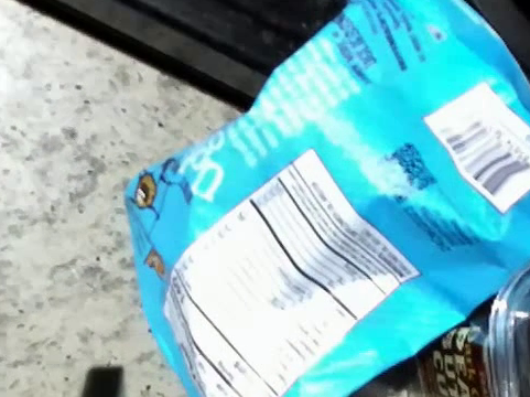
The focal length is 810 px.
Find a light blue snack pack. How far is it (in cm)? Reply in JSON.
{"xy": [316, 235], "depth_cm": 27.4}
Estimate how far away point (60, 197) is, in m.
0.351
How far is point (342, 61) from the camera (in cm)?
27.0
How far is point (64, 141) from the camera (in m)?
0.352
